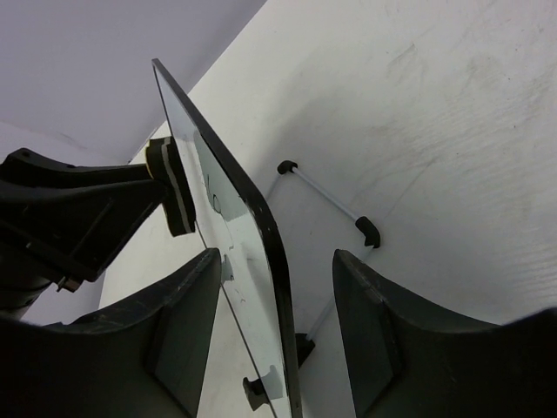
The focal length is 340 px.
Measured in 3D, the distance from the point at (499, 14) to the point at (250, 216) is 9.3 inches.
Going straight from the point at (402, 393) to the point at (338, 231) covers 8.8 inches.
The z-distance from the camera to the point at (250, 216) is 4.6 inches.
